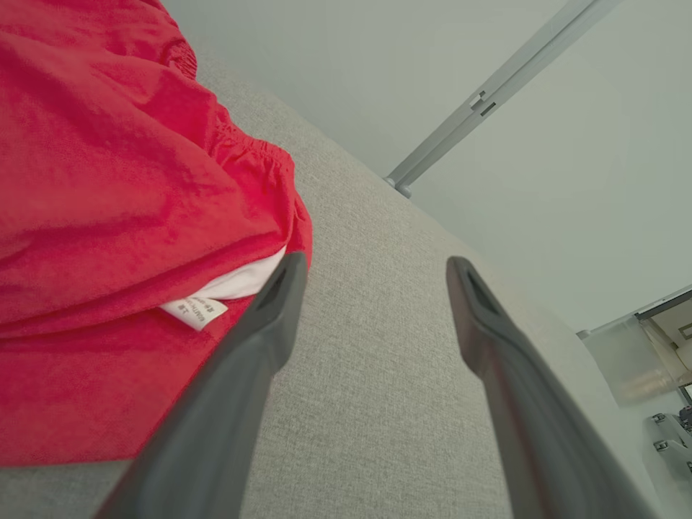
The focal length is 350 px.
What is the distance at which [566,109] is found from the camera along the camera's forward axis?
0.630 meters

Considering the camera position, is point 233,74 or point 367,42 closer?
point 233,74

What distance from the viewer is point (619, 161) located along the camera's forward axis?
0.695 meters

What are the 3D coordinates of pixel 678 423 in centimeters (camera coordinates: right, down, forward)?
(182.5, 90.8, 178.4)

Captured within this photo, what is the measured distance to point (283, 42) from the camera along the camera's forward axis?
573 millimetres

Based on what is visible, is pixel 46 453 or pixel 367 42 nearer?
pixel 46 453

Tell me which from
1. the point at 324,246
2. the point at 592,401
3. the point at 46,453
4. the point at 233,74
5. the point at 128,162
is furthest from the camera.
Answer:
the point at 592,401

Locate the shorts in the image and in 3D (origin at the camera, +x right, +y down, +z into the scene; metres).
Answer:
(47,179), at (-0.102, -0.027, 0.121)

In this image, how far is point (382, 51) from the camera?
1.884 feet

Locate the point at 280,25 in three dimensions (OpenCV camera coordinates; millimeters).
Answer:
(-106, -377, 554)

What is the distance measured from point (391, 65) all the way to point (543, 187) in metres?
0.433

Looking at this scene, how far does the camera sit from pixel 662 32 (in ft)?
1.723

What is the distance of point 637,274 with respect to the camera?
0.926m

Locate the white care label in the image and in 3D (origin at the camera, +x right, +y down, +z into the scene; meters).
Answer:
[194,311], at (-0.065, 0.022, 0.155)

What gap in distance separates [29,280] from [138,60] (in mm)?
112

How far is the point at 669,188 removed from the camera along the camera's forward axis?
729mm

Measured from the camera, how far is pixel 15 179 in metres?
0.112

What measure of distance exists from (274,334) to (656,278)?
48.58 inches

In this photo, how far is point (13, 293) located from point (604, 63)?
2.639 ft
